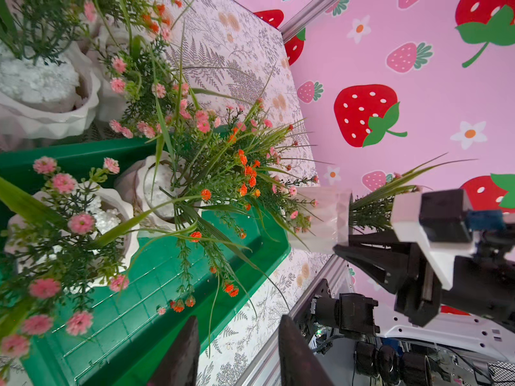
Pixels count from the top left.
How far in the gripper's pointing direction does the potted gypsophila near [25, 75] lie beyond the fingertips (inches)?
about 5.6 in
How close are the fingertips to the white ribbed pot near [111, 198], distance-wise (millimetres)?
about 168 mm
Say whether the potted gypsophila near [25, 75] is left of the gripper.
yep
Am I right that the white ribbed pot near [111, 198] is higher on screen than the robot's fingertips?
yep
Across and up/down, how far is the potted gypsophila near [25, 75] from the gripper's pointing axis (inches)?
7.1 in to the left, then 3.7 in up
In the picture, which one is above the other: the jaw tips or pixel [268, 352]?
the jaw tips
